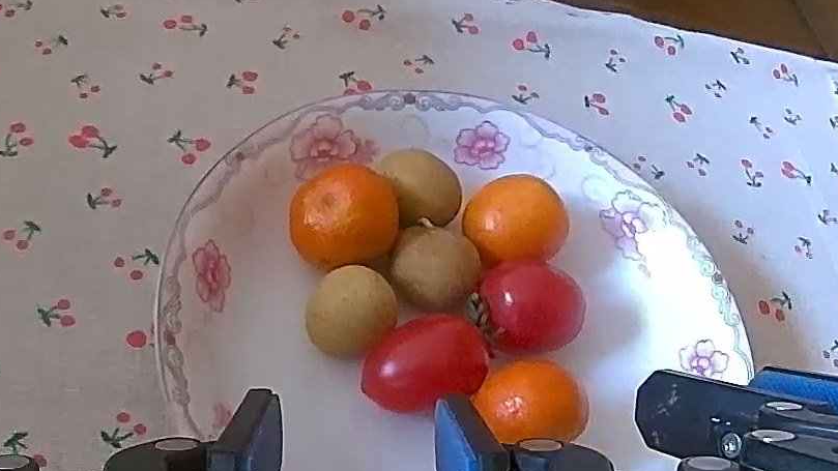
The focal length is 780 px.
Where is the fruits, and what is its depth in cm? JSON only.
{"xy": [427, 278], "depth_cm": 23.3}
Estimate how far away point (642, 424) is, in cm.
17.0
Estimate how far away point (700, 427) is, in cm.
15.4
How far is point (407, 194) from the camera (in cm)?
24.8
